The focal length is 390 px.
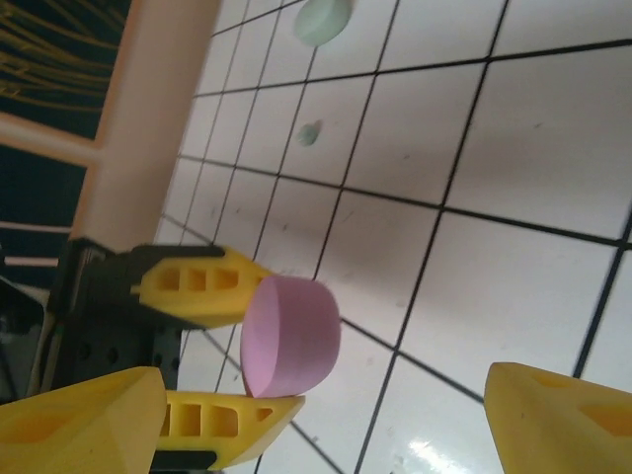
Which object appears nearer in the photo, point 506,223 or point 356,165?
point 506,223

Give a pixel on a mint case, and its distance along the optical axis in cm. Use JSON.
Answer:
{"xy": [323, 20], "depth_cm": 35.8}

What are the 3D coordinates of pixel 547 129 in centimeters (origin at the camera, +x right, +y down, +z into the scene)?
(12.9, -6.2, 21.5)

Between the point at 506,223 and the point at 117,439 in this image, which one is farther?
the point at 506,223

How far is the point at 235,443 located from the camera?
0.137m

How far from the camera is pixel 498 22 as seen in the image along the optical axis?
25.0 centimetres

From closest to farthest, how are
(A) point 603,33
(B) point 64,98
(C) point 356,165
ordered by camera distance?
(A) point 603,33 < (C) point 356,165 < (B) point 64,98

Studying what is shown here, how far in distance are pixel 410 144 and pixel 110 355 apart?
231 mm

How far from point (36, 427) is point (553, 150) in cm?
24.4

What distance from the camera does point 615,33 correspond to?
0.199 meters

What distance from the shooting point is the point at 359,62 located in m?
0.343

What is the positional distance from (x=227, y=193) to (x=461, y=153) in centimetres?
31.1

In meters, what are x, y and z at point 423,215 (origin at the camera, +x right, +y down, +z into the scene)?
(0.073, -0.017, 0.266)

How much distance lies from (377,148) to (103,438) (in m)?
0.277

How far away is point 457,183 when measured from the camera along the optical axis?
0.251 m

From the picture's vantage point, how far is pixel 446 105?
268mm

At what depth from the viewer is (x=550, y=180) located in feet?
0.687

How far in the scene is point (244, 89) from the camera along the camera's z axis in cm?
50.3
